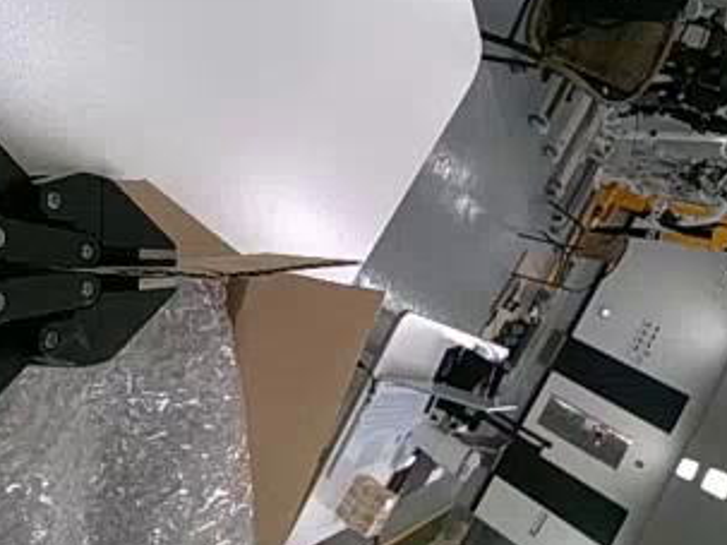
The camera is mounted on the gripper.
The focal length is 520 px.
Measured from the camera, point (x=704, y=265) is 793.9 centimeters away.
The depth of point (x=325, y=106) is 43.8 centimeters.
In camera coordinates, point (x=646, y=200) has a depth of 599.9 centimeters.
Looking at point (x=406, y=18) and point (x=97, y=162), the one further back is point (x=406, y=18).
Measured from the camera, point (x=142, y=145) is 32.8 centimeters away.
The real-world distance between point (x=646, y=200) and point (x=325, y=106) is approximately 655.5 centimeters.
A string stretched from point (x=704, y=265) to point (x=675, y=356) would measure 151.5 centimeters.
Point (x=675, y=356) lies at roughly 797.8 centimeters from the camera.
